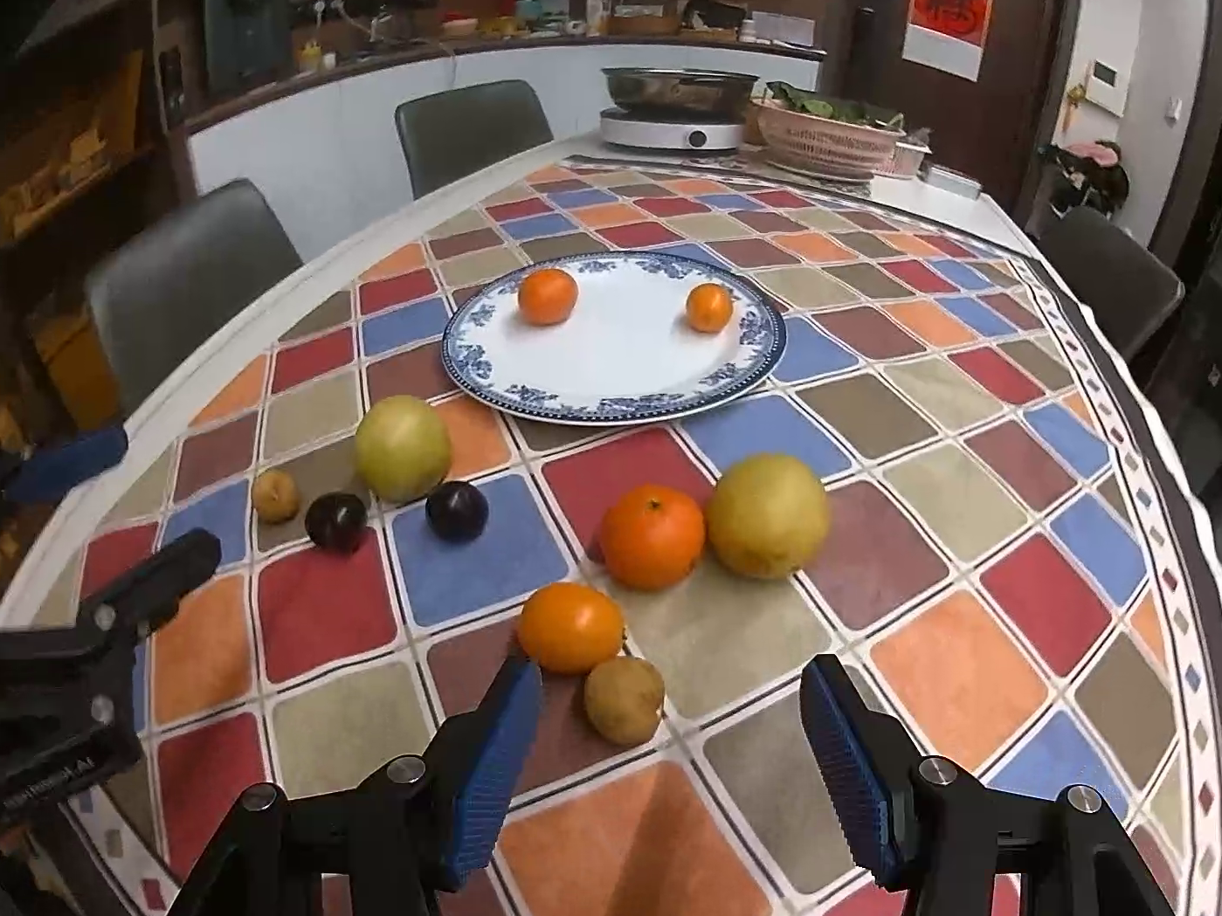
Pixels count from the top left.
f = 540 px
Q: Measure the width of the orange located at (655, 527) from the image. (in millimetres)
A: 40
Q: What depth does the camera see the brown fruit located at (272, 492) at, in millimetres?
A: 211
